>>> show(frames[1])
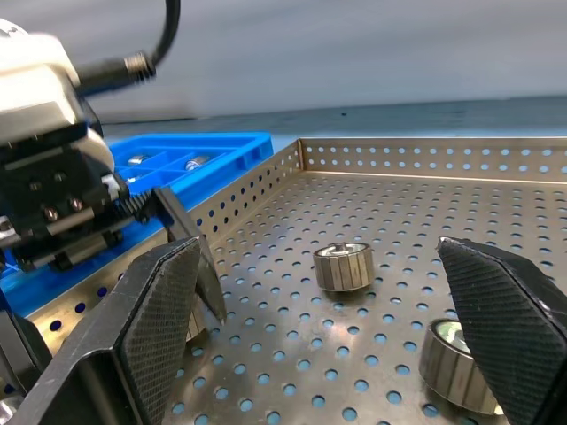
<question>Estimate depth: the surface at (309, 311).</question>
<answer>Approx. 8.2 inches</answer>
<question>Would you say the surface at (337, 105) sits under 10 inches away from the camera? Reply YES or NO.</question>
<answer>NO</answer>
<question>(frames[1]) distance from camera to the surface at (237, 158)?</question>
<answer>Approx. 12.9 inches</answer>
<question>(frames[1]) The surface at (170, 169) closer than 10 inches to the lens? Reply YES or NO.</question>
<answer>NO</answer>
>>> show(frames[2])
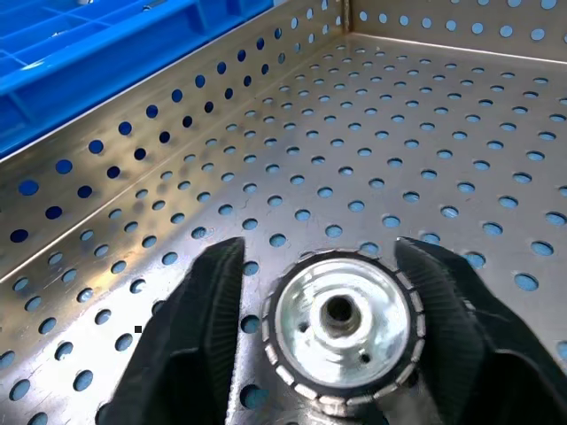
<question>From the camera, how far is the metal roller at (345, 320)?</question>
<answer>Approx. 3.3 inches</answer>
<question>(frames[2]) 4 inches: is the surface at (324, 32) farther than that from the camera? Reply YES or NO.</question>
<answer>YES</answer>
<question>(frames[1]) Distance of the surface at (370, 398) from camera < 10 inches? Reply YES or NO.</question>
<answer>YES</answer>
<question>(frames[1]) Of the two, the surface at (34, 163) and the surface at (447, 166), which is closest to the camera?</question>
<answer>The surface at (34, 163)</answer>
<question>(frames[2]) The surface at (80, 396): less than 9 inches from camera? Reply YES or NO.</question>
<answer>YES</answer>
